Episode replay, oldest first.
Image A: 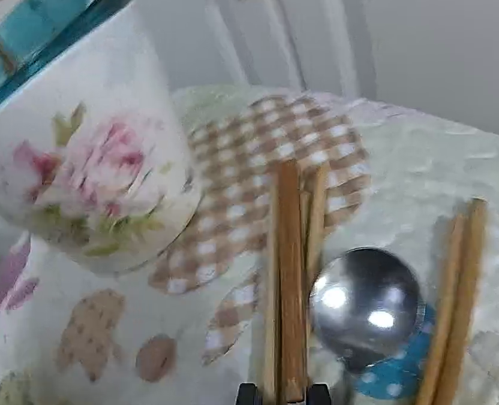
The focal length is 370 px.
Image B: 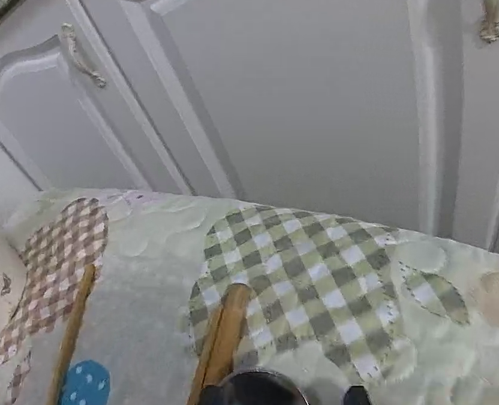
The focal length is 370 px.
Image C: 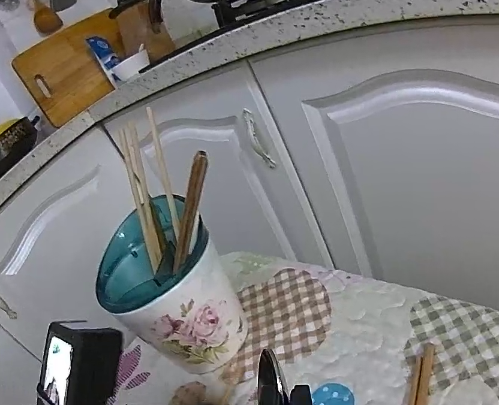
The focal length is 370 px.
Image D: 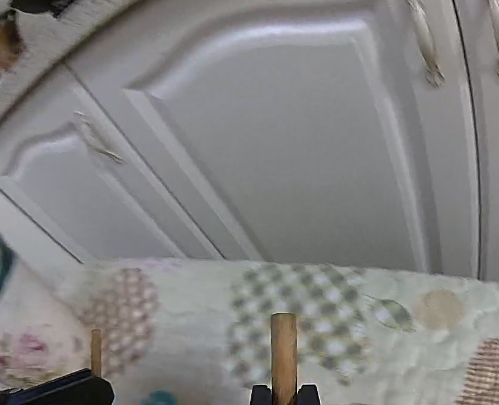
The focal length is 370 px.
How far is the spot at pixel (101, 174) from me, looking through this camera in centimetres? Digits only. 59.8
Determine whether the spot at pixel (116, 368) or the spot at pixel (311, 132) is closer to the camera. spot at pixel (116, 368)
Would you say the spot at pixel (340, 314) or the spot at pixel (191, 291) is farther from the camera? spot at pixel (191, 291)
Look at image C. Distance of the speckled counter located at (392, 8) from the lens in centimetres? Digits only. 32.8
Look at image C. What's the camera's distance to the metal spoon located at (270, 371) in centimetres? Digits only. 11.4
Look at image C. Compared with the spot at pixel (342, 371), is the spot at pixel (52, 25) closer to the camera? no
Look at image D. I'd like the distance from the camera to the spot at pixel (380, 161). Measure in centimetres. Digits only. 42.0
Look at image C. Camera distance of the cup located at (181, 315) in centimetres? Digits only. 28.9
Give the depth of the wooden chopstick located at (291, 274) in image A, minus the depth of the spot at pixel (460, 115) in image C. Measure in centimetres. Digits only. -23.9
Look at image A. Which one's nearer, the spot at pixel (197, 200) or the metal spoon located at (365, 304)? metal spoon located at (365, 304)
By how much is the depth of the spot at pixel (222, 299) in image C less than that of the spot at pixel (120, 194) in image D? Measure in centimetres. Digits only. 30.8
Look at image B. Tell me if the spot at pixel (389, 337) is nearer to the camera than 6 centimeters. no
